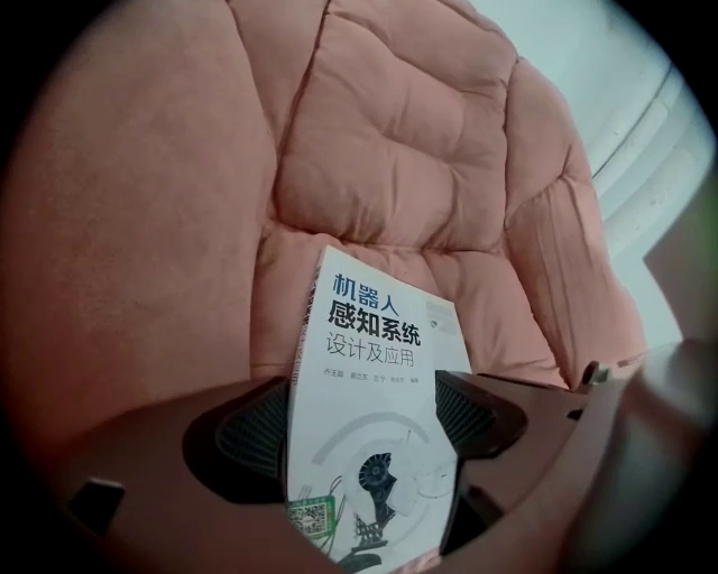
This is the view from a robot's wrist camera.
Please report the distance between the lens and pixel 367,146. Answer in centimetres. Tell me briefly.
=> Estimated at 14.6 centimeters.
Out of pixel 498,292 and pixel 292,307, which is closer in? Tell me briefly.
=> Closer: pixel 292,307
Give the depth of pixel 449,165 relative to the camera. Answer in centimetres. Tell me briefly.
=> The camera is 20.1 centimeters from pixel 449,165.
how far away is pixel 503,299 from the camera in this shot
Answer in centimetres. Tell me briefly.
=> Roughly 19.6 centimeters from the viewpoint.
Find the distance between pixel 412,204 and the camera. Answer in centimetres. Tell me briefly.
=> About 19.3 centimeters from the camera.
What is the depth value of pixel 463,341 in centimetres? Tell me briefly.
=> I'd say 18.8 centimeters.
